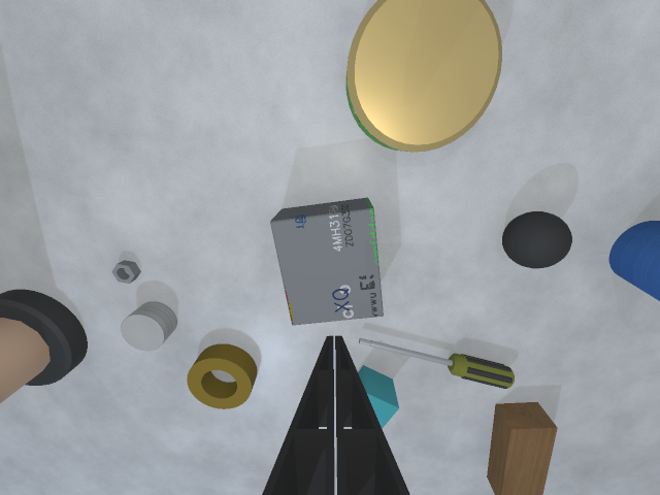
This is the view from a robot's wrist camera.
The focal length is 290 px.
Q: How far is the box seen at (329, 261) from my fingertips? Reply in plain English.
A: Around 8.5 cm to the box seen at (329, 261).
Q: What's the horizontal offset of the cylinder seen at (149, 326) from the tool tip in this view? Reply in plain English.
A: About 14.9 cm to the left, I think.
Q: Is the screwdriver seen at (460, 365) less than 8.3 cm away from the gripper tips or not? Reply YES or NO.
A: NO.
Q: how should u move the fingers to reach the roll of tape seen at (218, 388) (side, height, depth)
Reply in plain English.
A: It needs 10.7 cm to the left, 13.8 cm down and 11.8 cm forward.
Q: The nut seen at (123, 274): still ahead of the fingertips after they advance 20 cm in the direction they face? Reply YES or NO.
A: NO.
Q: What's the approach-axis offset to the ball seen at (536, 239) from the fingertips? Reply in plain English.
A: Roughly 8.6 cm ahead of the tips.
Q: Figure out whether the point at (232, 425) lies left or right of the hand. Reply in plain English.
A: Hmm, left.
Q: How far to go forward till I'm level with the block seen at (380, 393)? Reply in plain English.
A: Roughly 9.8 cm.
